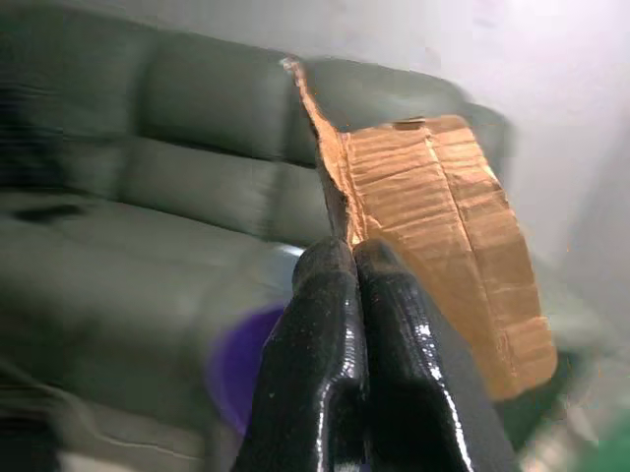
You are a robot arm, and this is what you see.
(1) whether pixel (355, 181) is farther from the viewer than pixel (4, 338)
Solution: no
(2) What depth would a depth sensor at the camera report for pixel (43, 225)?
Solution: 95 centimetres
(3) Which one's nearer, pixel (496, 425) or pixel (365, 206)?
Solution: pixel (496, 425)
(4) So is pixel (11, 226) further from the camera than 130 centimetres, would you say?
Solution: no
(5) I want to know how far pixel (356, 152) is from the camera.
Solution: 16 centimetres
